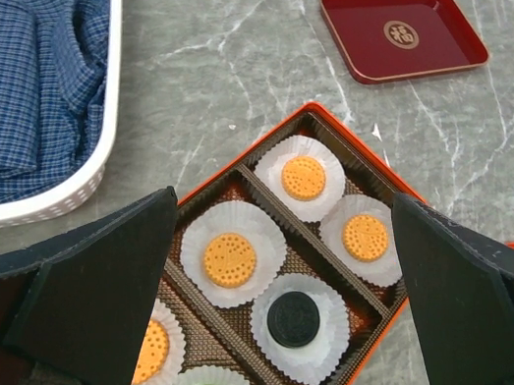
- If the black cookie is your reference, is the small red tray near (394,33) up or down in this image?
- Up
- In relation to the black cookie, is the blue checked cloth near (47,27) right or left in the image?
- Left
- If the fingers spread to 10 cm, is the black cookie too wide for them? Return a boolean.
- False
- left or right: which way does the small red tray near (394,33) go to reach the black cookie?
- Left
